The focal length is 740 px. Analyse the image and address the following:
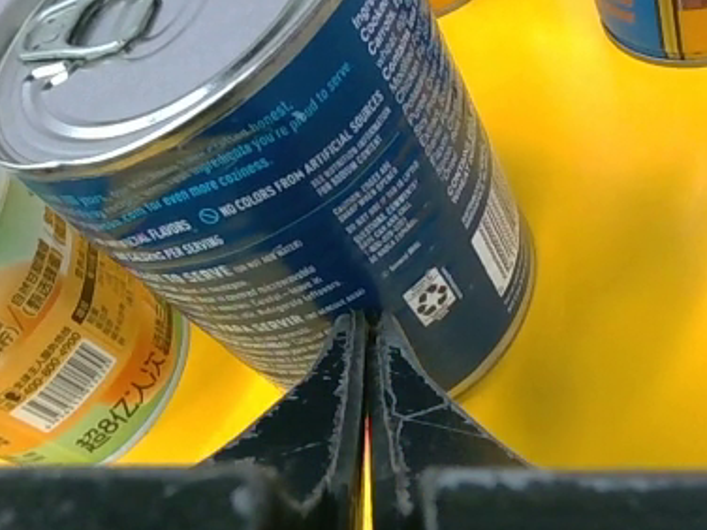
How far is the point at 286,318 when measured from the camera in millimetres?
145

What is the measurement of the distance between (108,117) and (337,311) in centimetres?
5.6

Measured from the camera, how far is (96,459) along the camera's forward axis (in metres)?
0.219

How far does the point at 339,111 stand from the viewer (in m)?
0.115

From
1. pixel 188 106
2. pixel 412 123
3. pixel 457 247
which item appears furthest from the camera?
pixel 457 247

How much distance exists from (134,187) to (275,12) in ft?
0.113

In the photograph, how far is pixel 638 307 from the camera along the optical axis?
0.177 metres

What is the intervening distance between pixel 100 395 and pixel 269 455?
14.3 cm

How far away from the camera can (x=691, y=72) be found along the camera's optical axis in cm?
20.7

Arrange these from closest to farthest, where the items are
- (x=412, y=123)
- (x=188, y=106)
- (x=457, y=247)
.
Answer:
(x=188, y=106) < (x=412, y=123) < (x=457, y=247)

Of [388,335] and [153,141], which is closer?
[153,141]

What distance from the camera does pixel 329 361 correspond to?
11.5 cm

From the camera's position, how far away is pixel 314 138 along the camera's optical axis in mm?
115

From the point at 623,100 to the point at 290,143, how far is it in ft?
0.446

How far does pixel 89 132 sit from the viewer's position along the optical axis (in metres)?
0.115

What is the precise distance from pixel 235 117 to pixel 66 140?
0.097 feet

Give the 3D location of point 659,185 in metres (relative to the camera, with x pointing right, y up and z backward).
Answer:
(0.081, 0.021, -0.192)

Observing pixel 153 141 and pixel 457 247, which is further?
pixel 457 247

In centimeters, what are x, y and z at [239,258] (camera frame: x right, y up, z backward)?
(-2.0, 0.1, -12.8)

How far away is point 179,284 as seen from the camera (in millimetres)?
137

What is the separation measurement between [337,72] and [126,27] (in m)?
0.042

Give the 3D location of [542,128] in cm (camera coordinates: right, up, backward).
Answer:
(5.7, 4.1, -22.0)

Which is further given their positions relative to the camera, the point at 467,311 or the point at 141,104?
the point at 467,311
